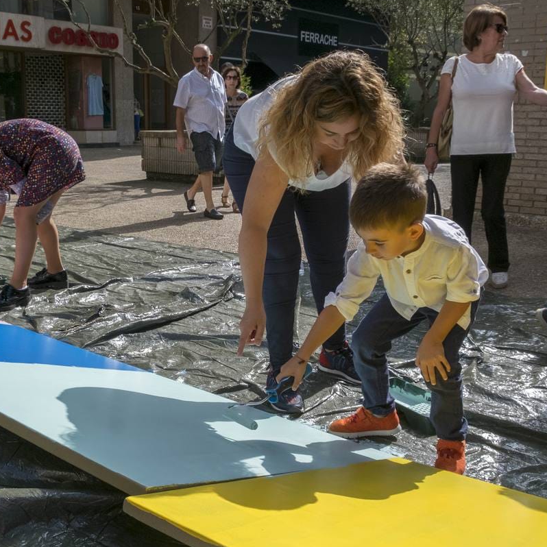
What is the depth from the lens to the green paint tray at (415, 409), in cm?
287.1
